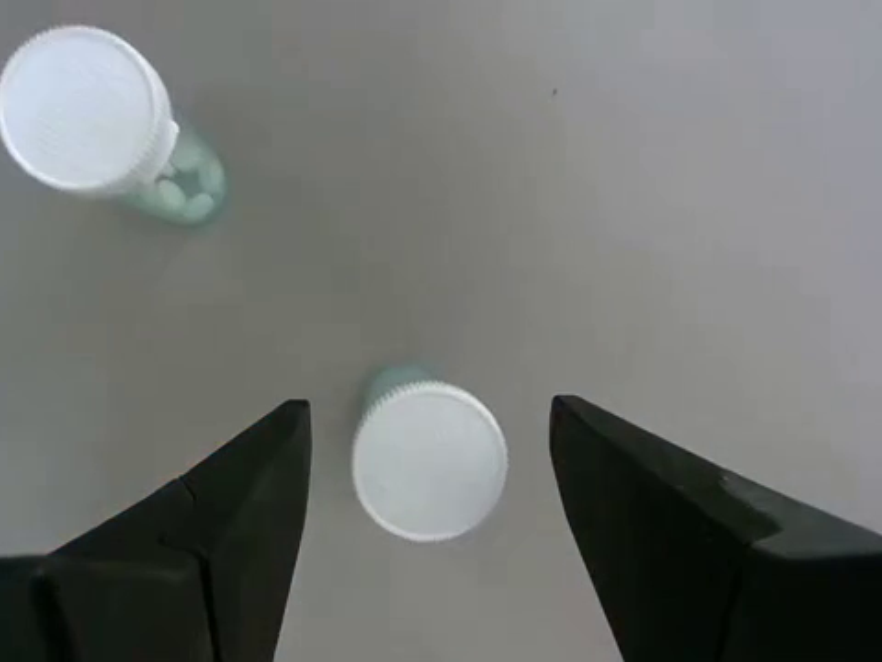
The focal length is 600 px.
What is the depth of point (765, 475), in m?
0.157
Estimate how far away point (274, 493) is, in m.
0.080
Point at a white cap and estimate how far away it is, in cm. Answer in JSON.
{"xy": [429, 449], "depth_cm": 9.2}
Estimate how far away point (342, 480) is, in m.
0.156
